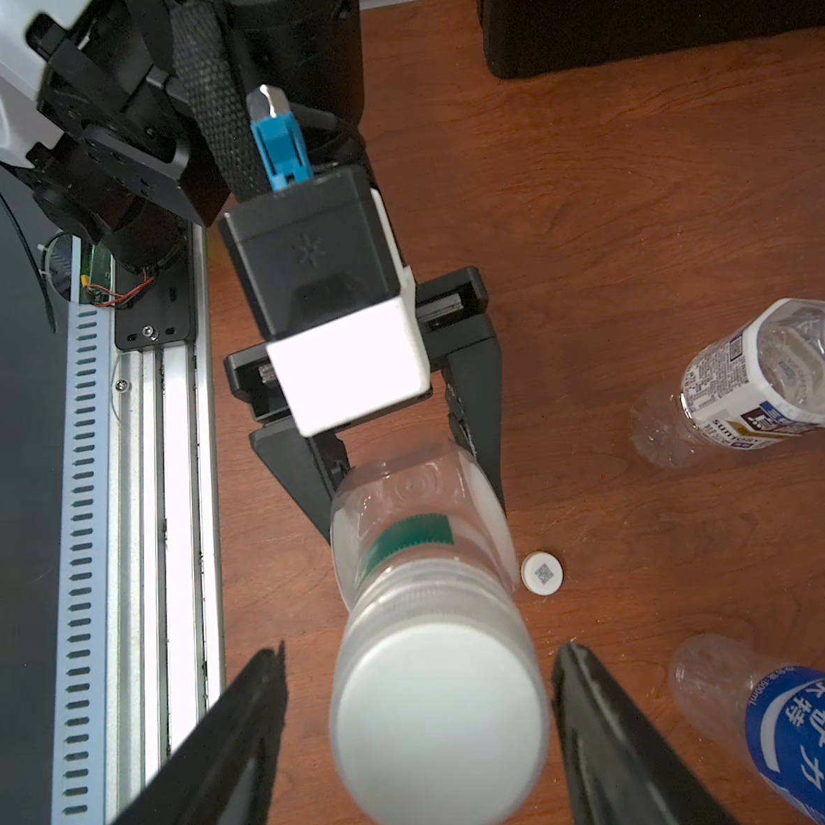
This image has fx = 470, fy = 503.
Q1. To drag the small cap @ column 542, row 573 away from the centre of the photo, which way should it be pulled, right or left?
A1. Right.

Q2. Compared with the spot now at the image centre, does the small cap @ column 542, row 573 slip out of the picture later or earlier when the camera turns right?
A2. Later.

